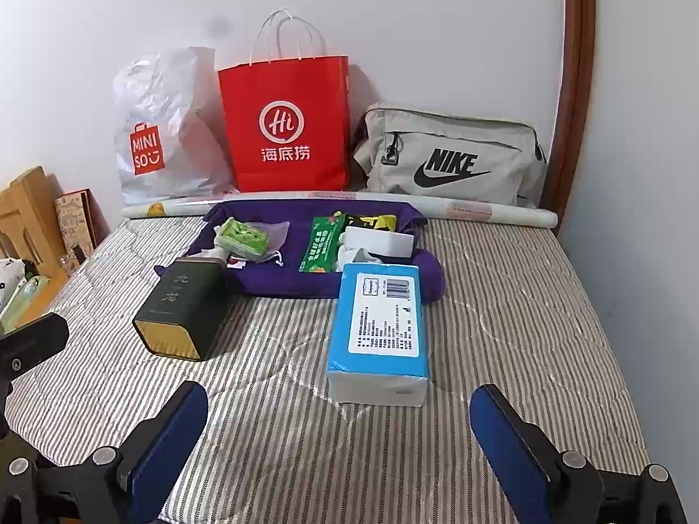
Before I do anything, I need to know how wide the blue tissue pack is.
Best guess: 8.8 cm.
